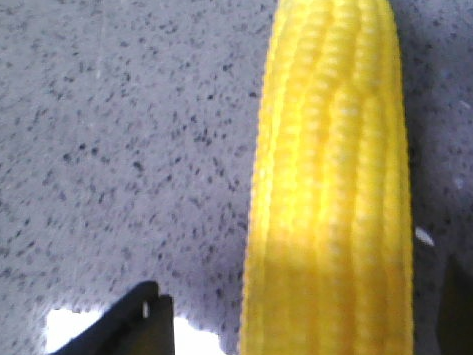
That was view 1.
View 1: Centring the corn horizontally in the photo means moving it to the left.
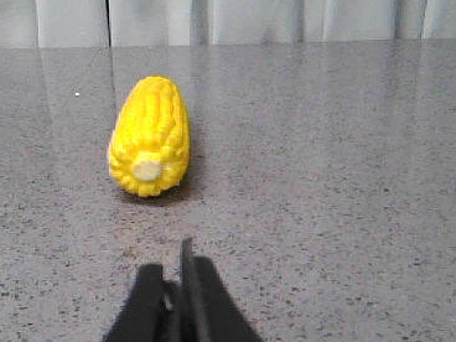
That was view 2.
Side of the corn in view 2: left.
